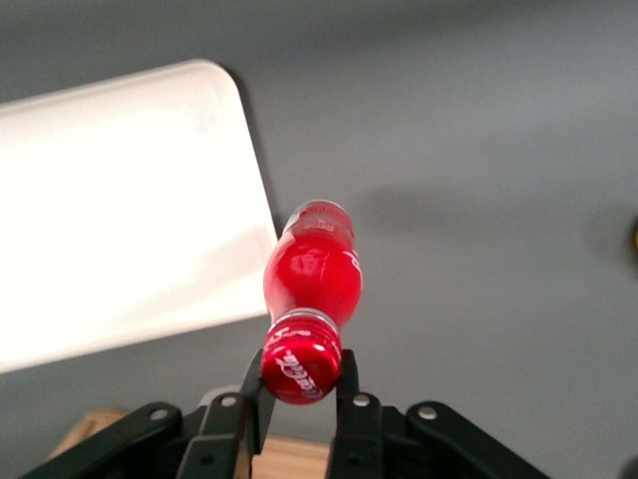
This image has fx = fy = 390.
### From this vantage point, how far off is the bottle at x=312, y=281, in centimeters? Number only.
17

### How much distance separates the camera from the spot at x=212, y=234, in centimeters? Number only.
41

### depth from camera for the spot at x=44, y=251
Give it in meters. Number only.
0.40

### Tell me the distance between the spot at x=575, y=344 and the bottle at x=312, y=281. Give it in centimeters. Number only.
46

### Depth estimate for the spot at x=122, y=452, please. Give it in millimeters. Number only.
92

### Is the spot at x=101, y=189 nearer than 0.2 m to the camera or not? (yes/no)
no

